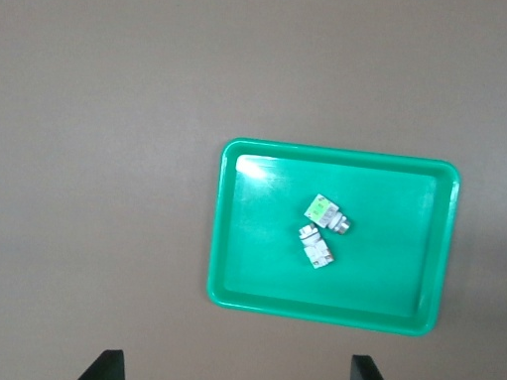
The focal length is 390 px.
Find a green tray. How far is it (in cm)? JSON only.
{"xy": [381, 286], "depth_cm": 57.5}
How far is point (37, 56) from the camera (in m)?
0.59
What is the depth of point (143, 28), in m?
0.57
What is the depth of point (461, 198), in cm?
55.1
